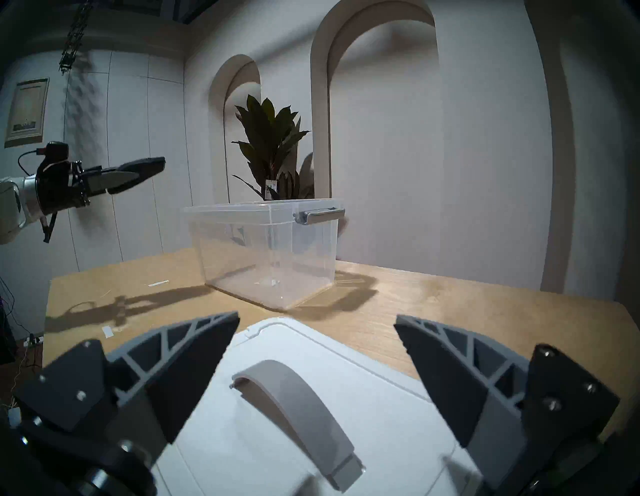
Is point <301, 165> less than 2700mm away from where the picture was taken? yes
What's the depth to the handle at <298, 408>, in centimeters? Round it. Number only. 14
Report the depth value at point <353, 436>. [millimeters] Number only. 154
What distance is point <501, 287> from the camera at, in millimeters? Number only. 401
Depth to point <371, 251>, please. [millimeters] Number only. 1696
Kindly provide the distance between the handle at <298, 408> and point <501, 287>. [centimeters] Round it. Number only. 43
